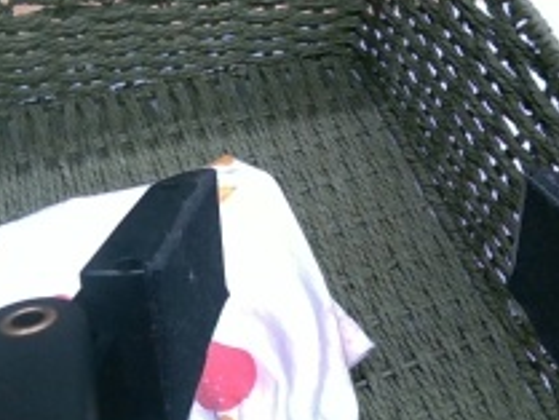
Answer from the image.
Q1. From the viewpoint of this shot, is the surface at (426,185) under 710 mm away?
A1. Yep.

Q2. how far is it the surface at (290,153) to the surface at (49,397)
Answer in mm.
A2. That's roughly 246 mm.

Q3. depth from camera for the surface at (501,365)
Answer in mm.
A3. It's 246 mm away.

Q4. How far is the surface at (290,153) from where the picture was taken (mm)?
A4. It's 304 mm away.

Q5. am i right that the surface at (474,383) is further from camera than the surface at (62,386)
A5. Yep.

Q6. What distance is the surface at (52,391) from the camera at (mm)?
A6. The surface at (52,391) sits about 65 mm away.

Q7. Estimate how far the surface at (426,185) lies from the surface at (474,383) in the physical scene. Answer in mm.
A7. That's roughly 104 mm.

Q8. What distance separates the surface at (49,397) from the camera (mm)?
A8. The depth is 64 mm.

